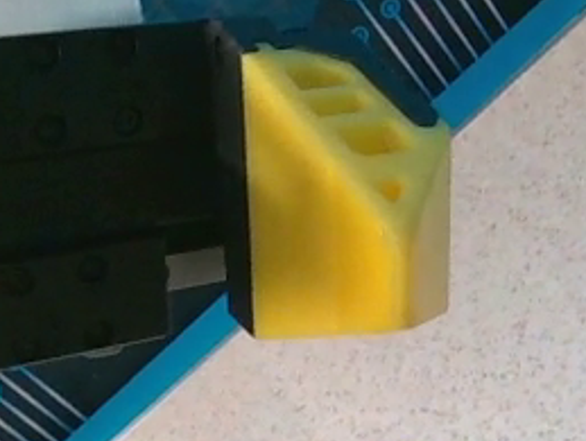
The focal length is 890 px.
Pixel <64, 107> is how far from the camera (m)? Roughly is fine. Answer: 0.17
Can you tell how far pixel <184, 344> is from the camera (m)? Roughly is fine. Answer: 0.81
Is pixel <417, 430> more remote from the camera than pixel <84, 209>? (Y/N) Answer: Y
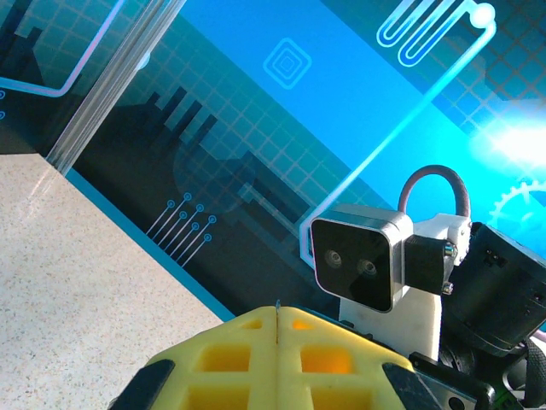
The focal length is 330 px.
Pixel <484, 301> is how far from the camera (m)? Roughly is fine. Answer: 0.19
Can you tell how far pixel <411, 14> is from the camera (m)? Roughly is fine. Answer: 0.59
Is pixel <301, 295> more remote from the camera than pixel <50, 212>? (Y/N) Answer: Y
